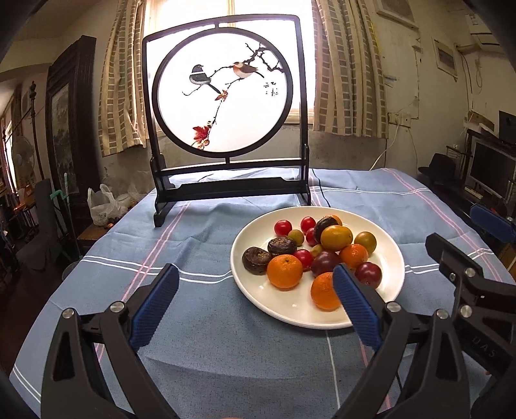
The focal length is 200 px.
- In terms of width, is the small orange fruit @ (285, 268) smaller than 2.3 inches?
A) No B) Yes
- B
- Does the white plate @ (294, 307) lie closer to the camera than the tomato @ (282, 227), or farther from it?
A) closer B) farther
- A
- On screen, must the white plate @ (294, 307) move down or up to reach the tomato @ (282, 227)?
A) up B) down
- A
